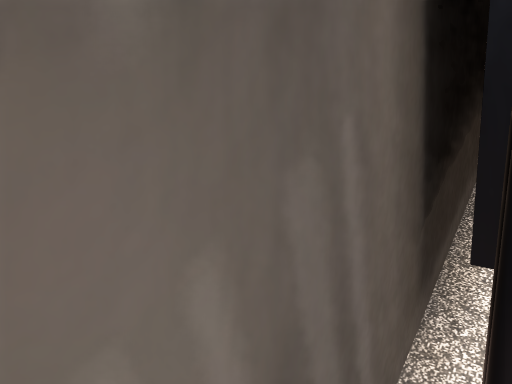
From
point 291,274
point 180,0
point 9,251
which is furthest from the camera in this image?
point 291,274

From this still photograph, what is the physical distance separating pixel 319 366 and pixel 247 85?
0.53 meters

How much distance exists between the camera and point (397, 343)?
50.94 inches

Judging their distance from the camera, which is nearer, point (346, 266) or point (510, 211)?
point (510, 211)

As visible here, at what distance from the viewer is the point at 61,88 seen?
327 millimetres

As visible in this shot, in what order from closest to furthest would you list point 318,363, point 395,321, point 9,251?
1. point 9,251
2. point 318,363
3. point 395,321

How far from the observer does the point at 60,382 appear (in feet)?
1.18

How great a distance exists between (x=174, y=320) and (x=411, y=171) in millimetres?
854

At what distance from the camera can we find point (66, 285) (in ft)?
1.16

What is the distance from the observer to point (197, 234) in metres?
0.48

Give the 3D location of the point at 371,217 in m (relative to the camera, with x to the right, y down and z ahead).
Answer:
(0.229, 0.050, 0.948)

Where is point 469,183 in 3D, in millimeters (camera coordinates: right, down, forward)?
(900, -36, 2020)

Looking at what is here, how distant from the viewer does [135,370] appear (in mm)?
429

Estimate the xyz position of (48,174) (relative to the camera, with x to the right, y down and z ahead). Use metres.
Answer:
(-0.142, -0.012, 0.328)

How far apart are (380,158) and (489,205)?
38.8 centimetres

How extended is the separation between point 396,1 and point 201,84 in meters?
0.60

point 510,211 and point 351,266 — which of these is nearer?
point 510,211

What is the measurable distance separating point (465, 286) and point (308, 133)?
4.059ft

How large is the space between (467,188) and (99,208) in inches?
75.04

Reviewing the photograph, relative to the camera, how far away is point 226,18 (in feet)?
1.54

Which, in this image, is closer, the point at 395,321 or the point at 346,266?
the point at 346,266

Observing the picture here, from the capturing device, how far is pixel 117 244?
1.279 ft

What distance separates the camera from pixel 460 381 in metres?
1.33
